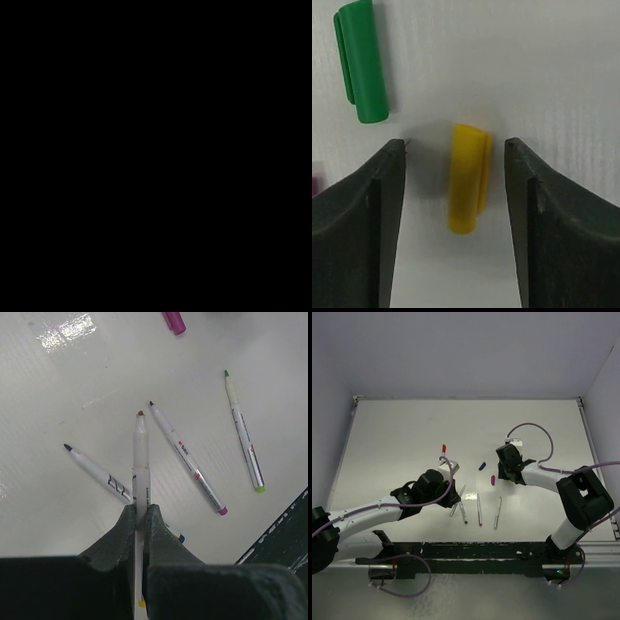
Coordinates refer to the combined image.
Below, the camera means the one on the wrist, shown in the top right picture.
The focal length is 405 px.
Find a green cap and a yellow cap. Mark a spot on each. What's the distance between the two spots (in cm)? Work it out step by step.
Green cap: at (360, 61), depth ≈ 13.5 cm
Yellow cap: at (469, 176), depth ≈ 14.8 cm
Difference across the image ≈ 5.5 cm
Depth difference = 14.8 − 13.5 = 1.3 cm
Straight-line distance = √(difference across the image² + depth difference²) = √(5.5² + 1.3²) = 5.7 cm
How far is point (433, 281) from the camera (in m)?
0.164
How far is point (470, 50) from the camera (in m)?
0.144
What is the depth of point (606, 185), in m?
0.157
